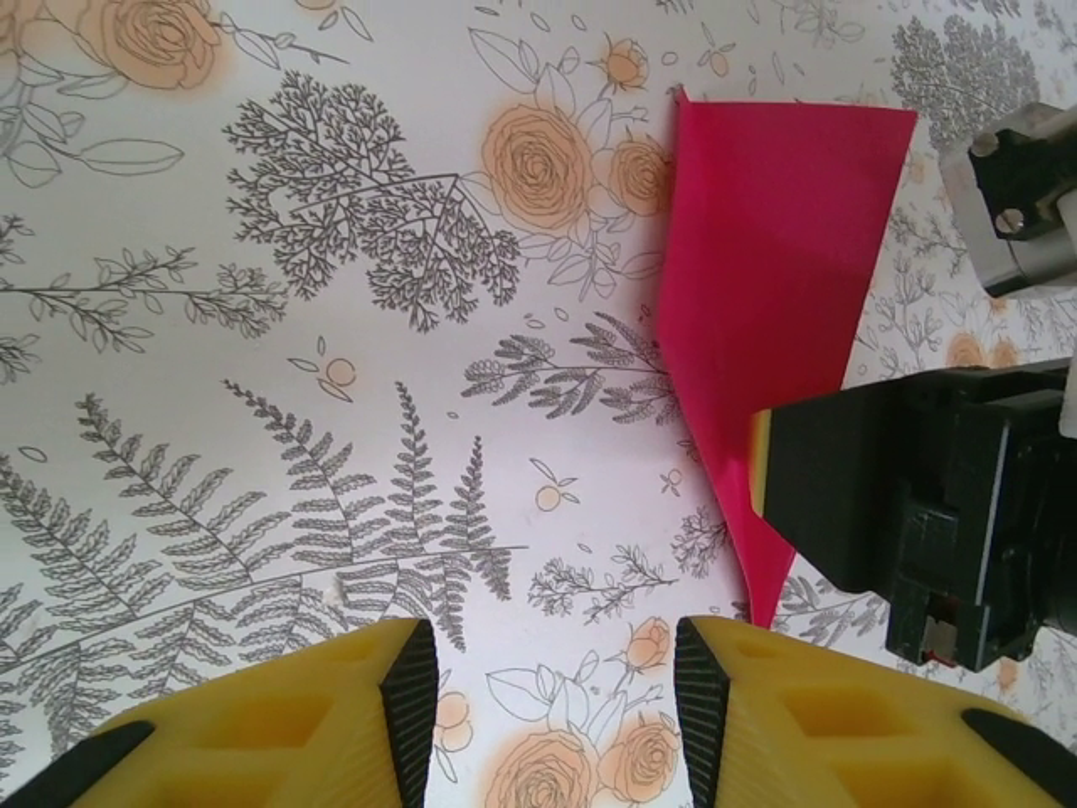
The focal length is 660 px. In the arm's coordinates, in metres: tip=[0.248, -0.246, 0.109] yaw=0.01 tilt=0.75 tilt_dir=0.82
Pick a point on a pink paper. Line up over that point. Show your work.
Pink paper: pixel (783, 197)
Going straight down, the gripper lands at: (361, 557)
Offset right in the picture ≈ 0.152 m
Offset up in the picture ≈ 0.120 m
Picture right, in the arm's axes = (cos(yaw), sin(yaw)) = (cos(0.01), sin(0.01)) = (1.000, 0.010)
Picture up, in the arm's axes = (-sin(yaw), cos(yaw)) = (-0.010, 1.000)
Move = offset right × picture right + offset up × picture up = 0.152 × (1.000, 0.010) + 0.120 × (-0.010, 1.000) = (0.151, 0.122) m
Goal = tip + move = (0.248, -0.246) + (0.151, 0.122) = (0.399, -0.124) m
Length of the move = √(0.151² + 0.122²) = 0.194 m
Lined up before moving (within 0.02 m)? 0.194 ≥ 0.02, so no
